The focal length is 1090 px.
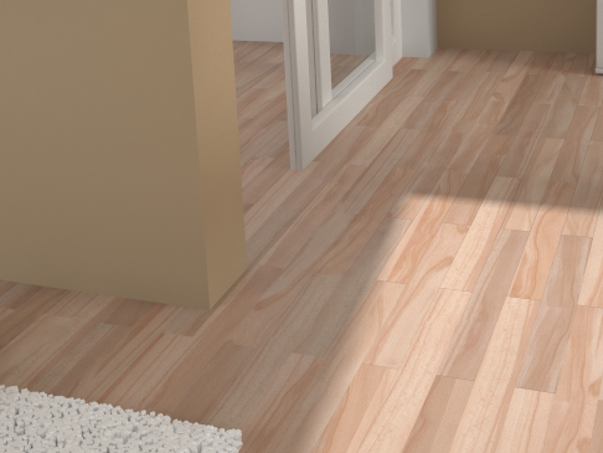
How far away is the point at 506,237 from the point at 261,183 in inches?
34.5

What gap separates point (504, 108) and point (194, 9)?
2016mm

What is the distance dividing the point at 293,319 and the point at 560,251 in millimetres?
805

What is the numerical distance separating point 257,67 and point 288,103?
55.5 inches

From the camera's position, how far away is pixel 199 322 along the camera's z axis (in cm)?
281

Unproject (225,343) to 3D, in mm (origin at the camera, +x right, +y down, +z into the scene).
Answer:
(-185, 274, 2710)

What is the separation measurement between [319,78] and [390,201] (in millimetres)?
656

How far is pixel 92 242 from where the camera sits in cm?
292

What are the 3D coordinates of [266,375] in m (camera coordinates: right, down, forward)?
(-0.08, 0.33, 2.57)

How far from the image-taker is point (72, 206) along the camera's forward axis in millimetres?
2894

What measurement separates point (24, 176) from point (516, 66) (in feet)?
8.69

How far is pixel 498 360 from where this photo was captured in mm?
2595

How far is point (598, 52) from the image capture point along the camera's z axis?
4.63 meters

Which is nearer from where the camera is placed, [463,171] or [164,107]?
[164,107]

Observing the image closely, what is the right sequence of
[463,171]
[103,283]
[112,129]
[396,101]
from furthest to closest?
[396,101] → [463,171] → [103,283] → [112,129]

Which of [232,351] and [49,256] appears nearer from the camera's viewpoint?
[232,351]

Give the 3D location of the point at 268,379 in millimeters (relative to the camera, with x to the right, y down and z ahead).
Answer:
(-76, 335, 2555)

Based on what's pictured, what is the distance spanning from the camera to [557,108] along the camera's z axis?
14.0 ft

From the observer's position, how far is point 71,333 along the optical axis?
2.78m

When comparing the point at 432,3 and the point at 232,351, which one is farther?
the point at 432,3

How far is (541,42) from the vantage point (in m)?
5.06

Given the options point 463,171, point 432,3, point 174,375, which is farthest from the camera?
point 432,3

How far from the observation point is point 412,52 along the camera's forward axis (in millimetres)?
5090
